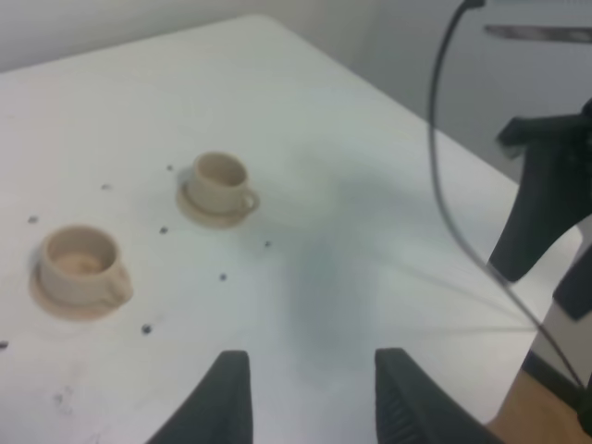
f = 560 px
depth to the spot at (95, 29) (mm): 692
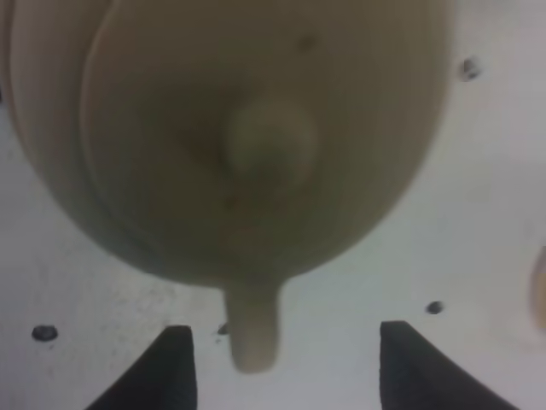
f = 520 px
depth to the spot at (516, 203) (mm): 190
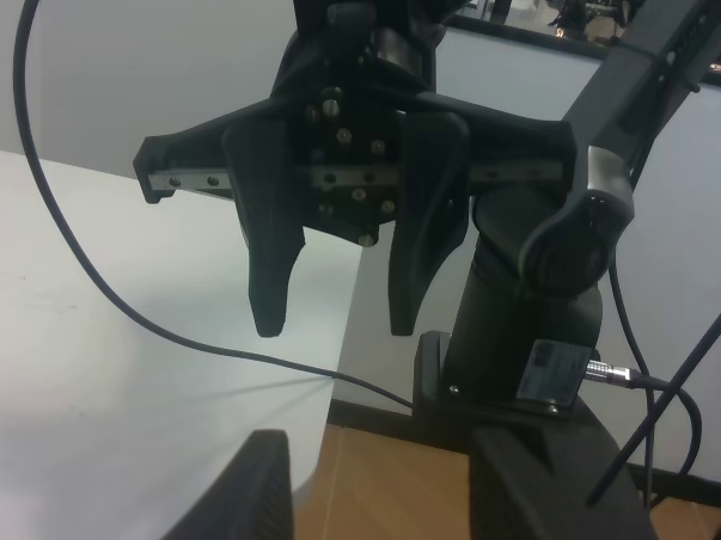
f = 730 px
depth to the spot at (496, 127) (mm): 304
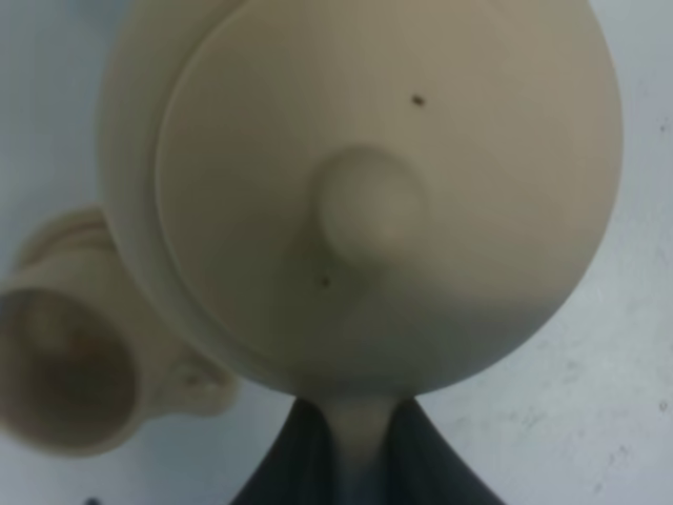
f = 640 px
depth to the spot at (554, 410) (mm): 224
